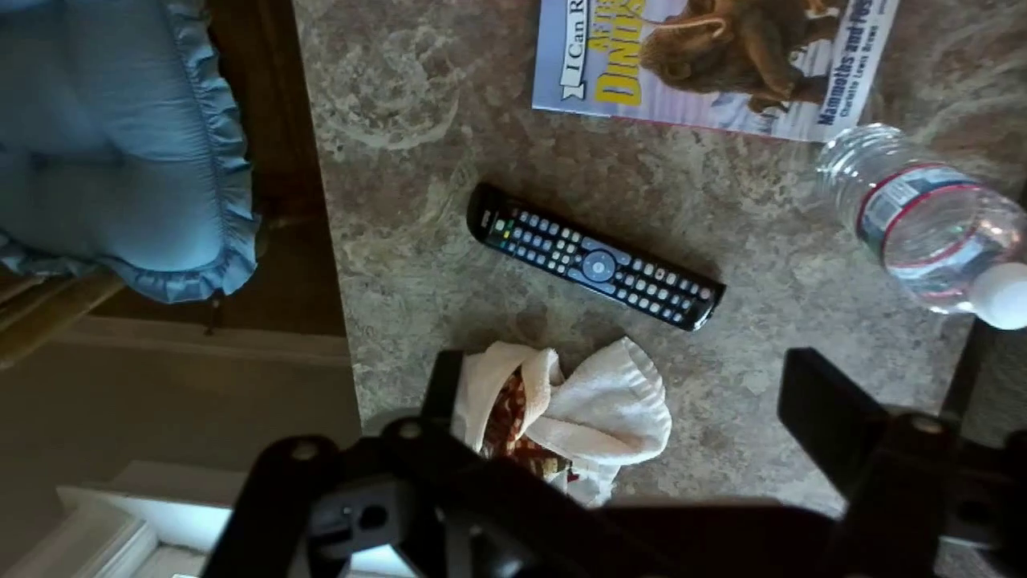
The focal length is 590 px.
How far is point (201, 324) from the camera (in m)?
1.261
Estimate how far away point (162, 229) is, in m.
0.649
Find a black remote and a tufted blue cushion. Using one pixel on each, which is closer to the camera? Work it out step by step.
Black remote: pixel (661, 290), depth ~ 45.4 cm
Tufted blue cushion: pixel (126, 167), depth ~ 63.0 cm
Compare the depths: 45.4 < 63.0
Answer: black remote
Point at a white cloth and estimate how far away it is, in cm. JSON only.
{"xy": [597, 420], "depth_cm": 52.7}
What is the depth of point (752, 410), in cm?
53.0
